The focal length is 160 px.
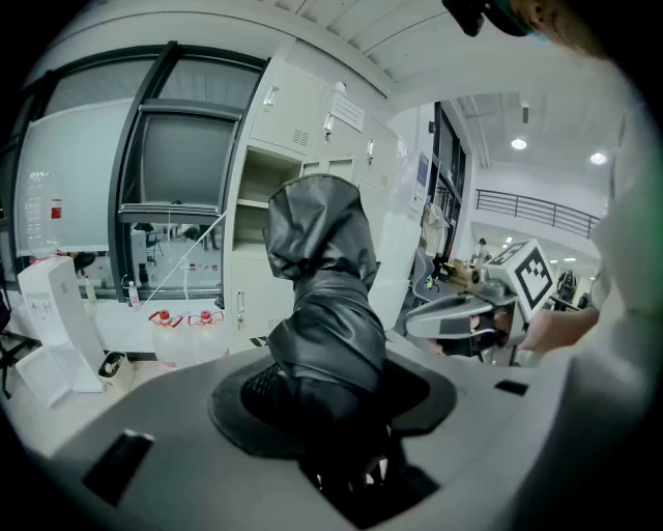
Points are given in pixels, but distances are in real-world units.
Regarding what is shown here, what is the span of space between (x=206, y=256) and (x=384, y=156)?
1.928 metres

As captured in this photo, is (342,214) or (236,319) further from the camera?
(236,319)

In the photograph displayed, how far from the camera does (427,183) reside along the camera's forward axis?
2079mm

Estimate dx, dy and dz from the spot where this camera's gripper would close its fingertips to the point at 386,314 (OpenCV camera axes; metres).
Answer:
(0.490, 0.391, 1.216)

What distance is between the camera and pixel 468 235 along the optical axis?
4.027 meters

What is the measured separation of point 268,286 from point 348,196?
0.681 m

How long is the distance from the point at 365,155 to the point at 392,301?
113.4 centimetres

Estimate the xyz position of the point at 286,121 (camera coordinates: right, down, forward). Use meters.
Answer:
(-0.191, -0.611, 0.513)

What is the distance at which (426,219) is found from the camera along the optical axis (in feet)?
7.509

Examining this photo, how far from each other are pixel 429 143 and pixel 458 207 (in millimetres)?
3232

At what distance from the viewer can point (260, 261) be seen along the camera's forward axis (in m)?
0.644

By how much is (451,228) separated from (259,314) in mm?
3380

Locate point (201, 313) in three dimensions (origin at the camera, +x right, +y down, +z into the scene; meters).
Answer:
(-0.794, 0.296, 0.774)

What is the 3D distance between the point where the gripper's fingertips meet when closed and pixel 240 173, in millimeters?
663

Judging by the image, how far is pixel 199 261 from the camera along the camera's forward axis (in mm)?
1429

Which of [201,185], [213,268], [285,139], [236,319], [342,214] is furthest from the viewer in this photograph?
[213,268]

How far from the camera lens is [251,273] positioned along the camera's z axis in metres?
0.634

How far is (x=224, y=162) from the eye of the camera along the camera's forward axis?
989 millimetres

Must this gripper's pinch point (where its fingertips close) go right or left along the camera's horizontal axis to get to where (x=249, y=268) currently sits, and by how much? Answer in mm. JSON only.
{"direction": "left", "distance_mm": 359}

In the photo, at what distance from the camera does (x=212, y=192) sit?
1026 millimetres

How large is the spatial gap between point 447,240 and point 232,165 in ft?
11.222

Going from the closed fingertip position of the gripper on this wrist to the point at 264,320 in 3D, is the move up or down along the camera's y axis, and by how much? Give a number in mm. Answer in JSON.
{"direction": "down", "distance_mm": 229}

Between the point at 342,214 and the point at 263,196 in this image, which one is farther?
the point at 263,196

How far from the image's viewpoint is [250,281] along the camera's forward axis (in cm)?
64.1

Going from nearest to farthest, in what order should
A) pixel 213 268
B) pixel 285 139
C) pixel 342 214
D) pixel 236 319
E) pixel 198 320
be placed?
1. pixel 342 214
2. pixel 285 139
3. pixel 236 319
4. pixel 198 320
5. pixel 213 268

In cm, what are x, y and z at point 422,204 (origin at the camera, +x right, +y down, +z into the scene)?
(139.8, -93.5, 213.0)

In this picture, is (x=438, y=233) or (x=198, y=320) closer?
(x=198, y=320)
